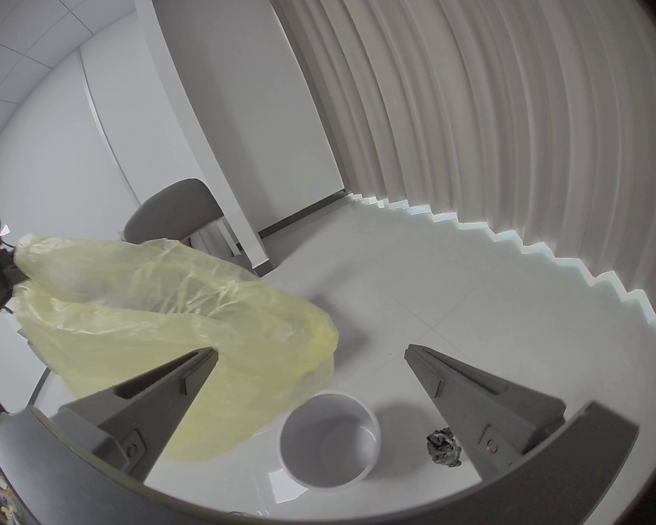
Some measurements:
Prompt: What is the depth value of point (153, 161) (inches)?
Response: 50.7

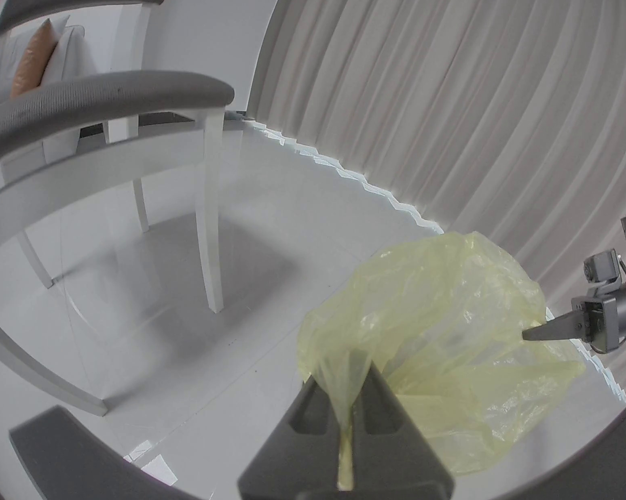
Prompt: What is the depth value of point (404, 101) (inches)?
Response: 37.8

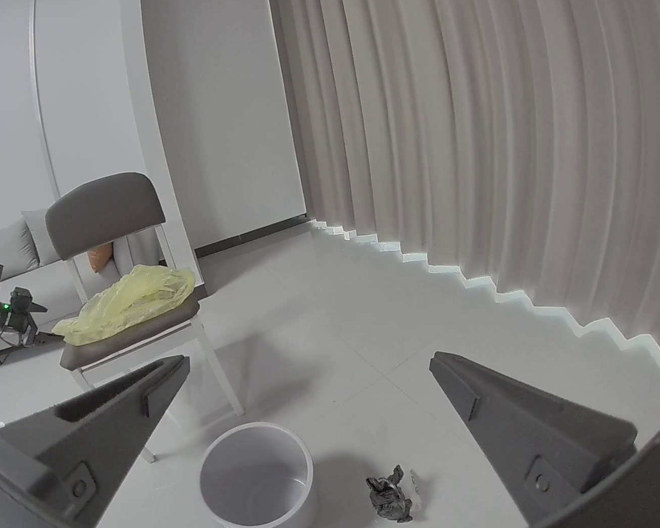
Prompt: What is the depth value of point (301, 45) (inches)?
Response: 61.5

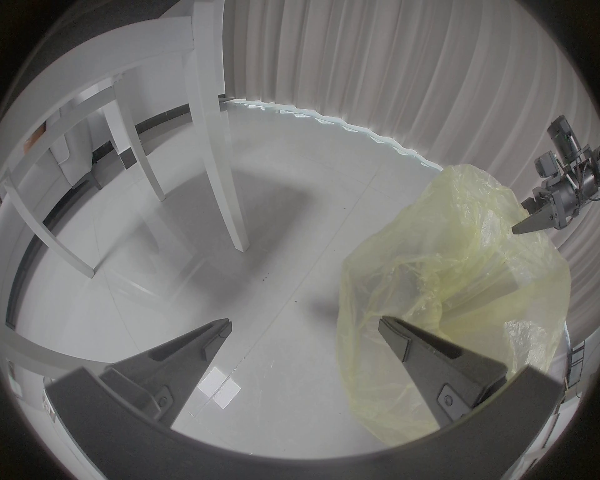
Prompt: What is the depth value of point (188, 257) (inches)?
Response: 13.2

